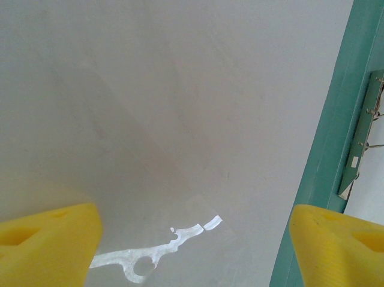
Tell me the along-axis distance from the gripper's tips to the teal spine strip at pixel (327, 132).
7.4 cm or so.
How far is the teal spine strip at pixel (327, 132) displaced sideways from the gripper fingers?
9.0 cm right, roughly.
